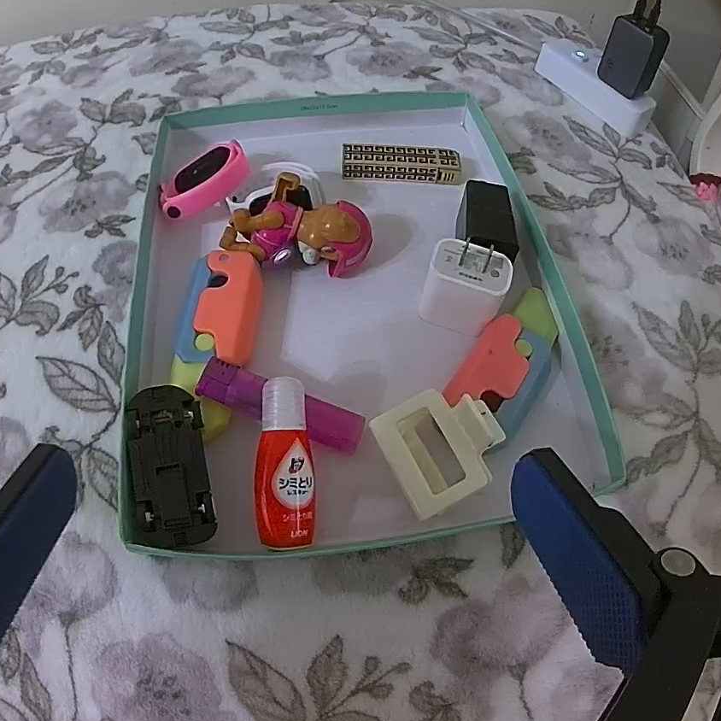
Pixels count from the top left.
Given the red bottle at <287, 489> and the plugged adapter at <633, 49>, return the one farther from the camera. the plugged adapter
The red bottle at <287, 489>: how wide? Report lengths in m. roughly 0.024 m
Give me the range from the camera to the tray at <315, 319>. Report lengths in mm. roughly 288 mm
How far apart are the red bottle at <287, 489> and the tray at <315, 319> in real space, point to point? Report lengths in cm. roughly 10.4 cm
